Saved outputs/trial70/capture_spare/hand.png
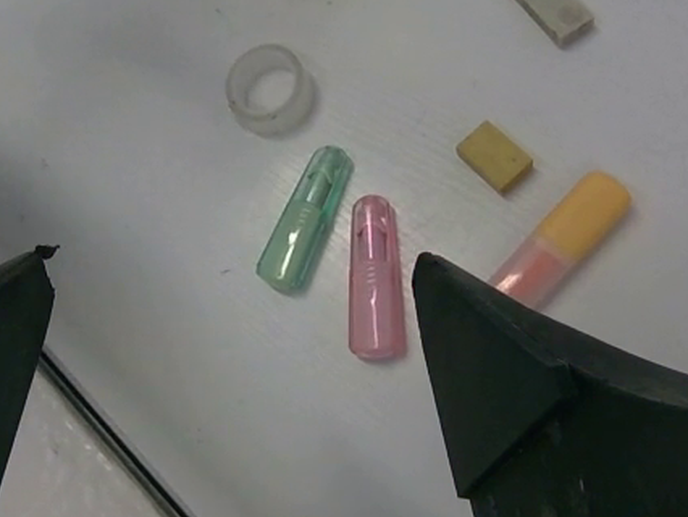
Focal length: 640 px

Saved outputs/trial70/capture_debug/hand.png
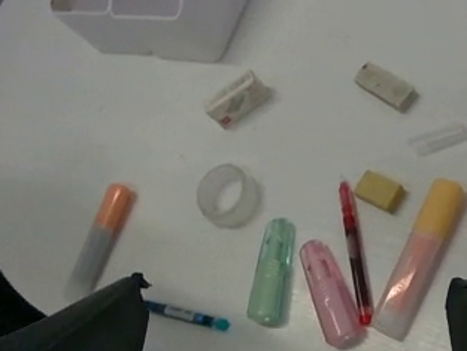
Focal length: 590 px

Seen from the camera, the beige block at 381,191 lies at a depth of 0.440 metres.
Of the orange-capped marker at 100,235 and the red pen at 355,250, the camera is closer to the red pen.
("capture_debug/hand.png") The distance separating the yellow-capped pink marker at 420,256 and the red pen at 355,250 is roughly 0.053 metres.
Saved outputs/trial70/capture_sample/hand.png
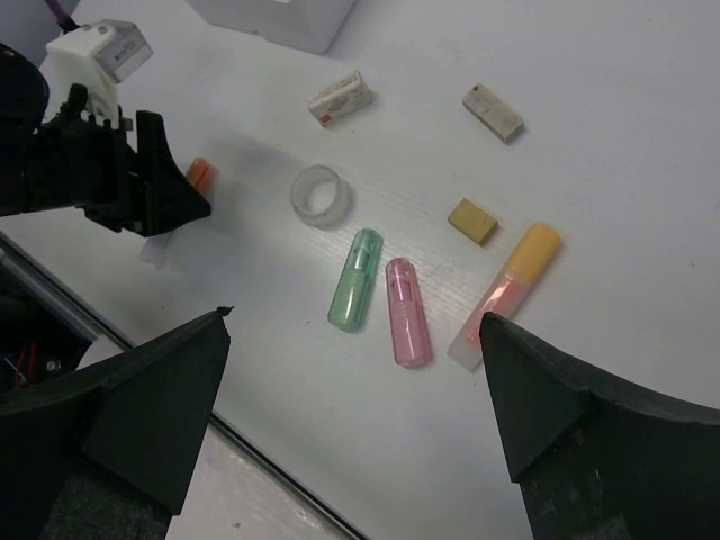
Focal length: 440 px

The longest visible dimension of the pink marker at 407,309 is 0.085 metres.
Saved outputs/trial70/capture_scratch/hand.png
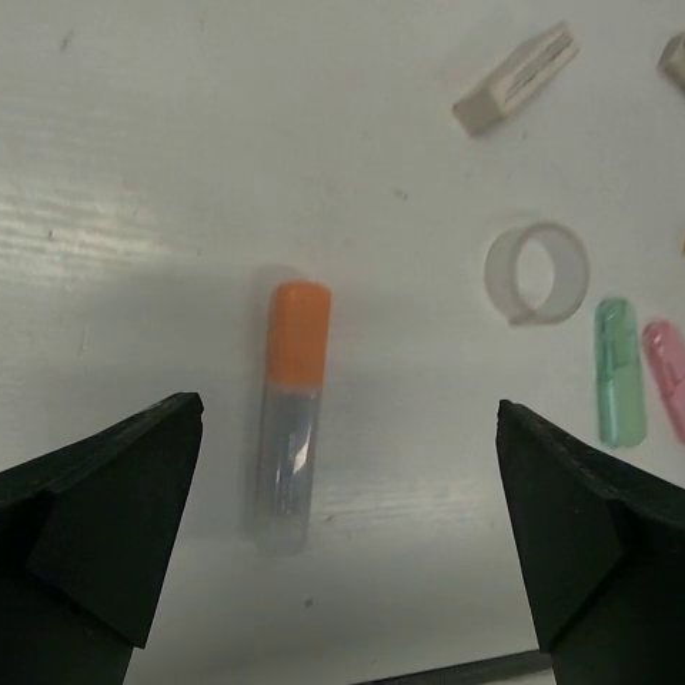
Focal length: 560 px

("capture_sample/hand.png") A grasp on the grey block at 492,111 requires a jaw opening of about 0.023 metres.
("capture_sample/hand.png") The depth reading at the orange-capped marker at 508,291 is 0.314 metres.
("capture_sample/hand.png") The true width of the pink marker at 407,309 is 0.027 metres.
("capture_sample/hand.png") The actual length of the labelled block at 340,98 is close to 0.054 metres.
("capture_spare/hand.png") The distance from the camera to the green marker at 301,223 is 0.346 metres.
